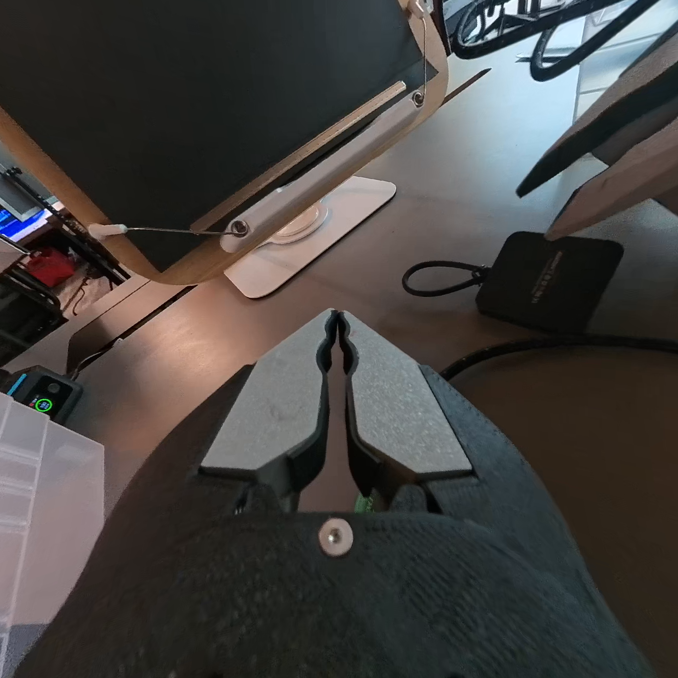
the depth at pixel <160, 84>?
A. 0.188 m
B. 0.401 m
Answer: A. 0.188 m
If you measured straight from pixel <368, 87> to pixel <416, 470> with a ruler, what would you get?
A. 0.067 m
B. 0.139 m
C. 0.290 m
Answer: C. 0.290 m
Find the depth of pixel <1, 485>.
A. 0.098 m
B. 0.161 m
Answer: B. 0.161 m
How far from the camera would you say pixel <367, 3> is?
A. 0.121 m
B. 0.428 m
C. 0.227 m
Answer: C. 0.227 m
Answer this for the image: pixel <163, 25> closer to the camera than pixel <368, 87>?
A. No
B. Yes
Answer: B. Yes
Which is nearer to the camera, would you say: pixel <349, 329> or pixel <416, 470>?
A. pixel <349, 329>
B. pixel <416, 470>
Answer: B. pixel <416, 470>
